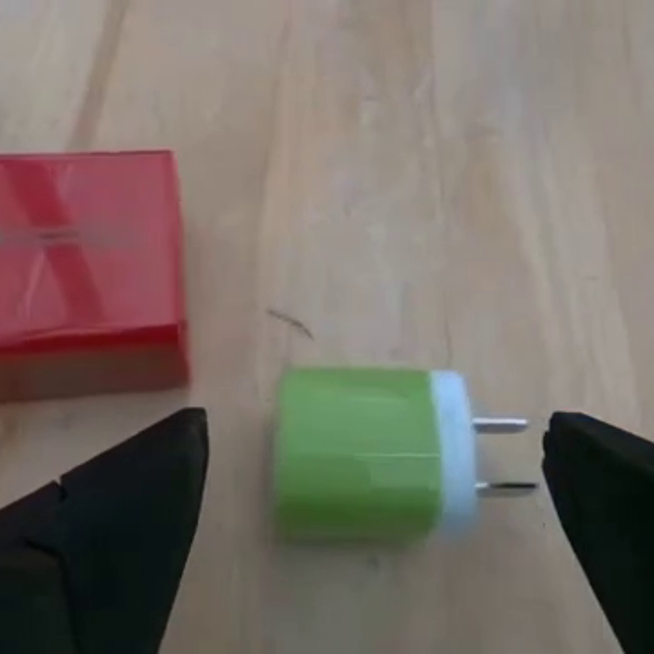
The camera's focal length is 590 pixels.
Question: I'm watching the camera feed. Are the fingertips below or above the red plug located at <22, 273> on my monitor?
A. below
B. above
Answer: A

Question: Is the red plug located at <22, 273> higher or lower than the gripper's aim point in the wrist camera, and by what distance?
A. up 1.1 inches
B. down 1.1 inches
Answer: A

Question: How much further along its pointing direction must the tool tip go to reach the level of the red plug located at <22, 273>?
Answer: 0.3 inches

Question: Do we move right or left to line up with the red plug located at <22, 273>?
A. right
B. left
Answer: B

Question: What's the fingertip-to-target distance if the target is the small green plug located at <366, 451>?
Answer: 0.2 inches

